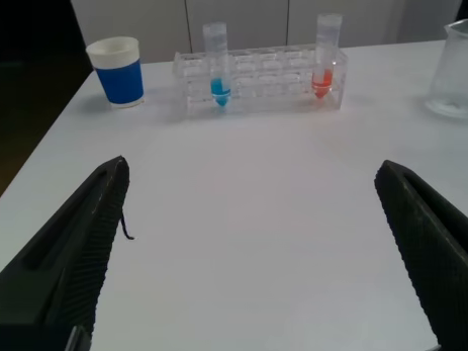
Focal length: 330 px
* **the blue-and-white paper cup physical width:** 6 cm
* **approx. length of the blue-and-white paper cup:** 11 cm
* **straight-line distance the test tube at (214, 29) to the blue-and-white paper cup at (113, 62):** 15 cm
